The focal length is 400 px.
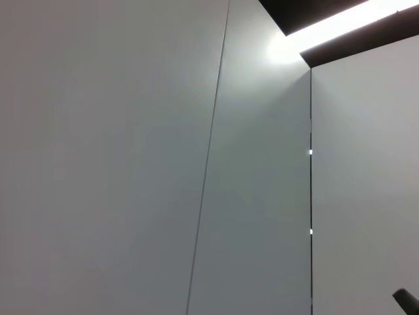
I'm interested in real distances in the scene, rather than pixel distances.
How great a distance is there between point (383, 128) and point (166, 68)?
23.24 inches

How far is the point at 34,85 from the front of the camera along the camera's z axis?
0.458 meters

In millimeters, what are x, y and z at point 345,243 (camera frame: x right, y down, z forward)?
(323, 194, 923)

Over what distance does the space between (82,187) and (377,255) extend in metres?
0.662

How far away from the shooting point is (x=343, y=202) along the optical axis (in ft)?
3.187

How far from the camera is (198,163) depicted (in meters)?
0.678

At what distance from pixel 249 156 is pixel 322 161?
327mm

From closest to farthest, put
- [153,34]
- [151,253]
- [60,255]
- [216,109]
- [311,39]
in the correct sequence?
1. [60,255]
2. [151,253]
3. [153,34]
4. [216,109]
5. [311,39]

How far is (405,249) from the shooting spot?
0.824 meters

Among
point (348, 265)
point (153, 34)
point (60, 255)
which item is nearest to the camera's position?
point (60, 255)

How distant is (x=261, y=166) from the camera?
0.857m

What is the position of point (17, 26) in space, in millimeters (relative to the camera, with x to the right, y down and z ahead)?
(-212, -151, 457)

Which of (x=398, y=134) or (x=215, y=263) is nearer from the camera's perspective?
(x=215, y=263)

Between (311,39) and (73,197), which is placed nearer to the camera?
(73,197)

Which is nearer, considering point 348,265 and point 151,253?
point 151,253

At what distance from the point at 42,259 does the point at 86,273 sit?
0.057 meters

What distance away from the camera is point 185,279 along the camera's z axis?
594 mm

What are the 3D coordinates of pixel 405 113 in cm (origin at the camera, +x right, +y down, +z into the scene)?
(47.0, -10.6, 94.5)

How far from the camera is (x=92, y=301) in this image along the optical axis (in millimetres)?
463

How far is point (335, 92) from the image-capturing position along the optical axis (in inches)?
44.59

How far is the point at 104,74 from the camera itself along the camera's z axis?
0.546 m

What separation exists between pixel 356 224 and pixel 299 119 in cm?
31.7

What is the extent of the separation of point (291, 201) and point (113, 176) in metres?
0.533
